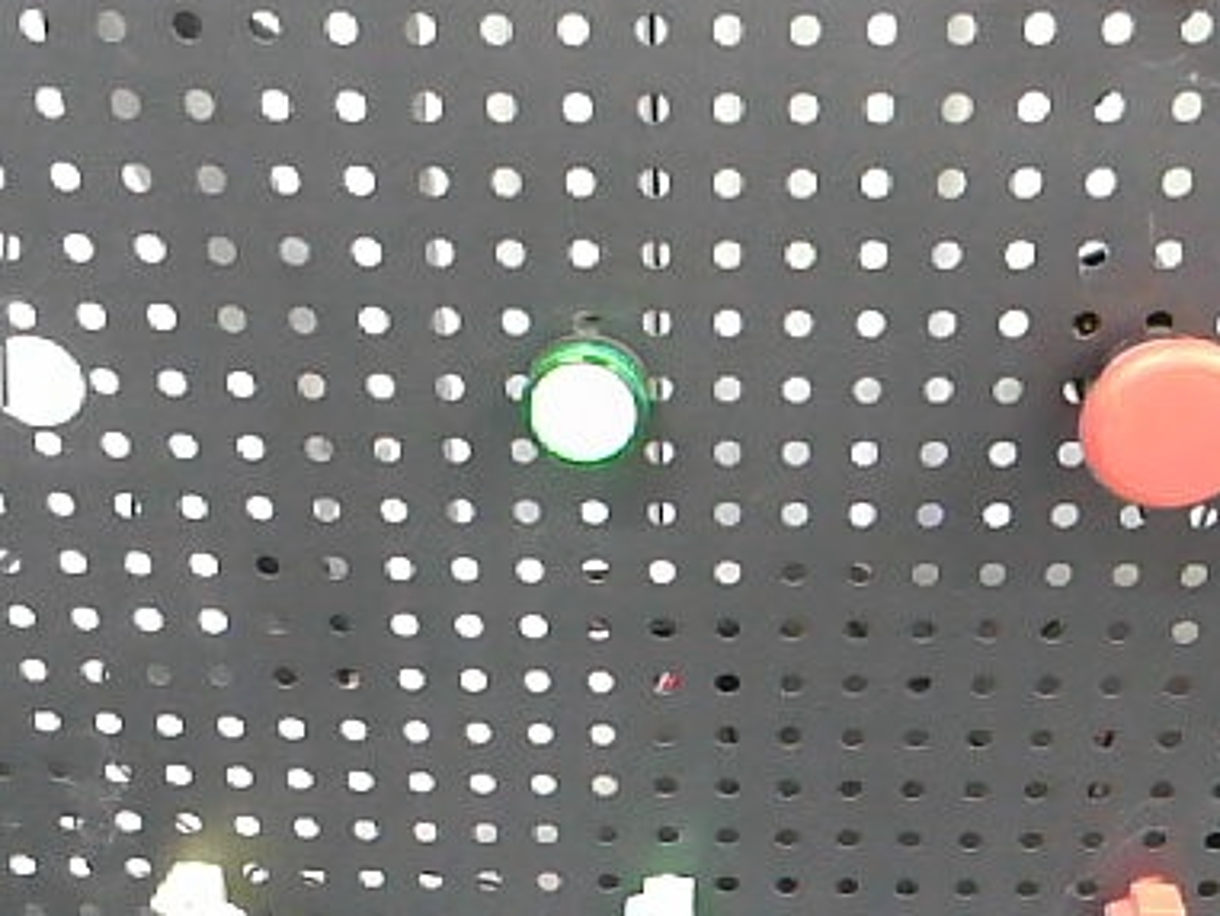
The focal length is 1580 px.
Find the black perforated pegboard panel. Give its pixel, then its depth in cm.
(513, 533), 37.5 cm
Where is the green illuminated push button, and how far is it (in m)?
(587, 401), 0.346 m
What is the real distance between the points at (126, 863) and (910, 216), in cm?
27.2
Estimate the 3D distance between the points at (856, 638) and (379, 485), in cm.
12.0
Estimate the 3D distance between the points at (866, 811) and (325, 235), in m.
0.195
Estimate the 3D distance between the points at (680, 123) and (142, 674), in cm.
19.5
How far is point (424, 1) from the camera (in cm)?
32.2
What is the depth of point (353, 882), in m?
0.426
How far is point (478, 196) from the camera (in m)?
0.339
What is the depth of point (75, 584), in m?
0.388
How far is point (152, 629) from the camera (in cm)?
39.2
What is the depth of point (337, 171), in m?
0.338
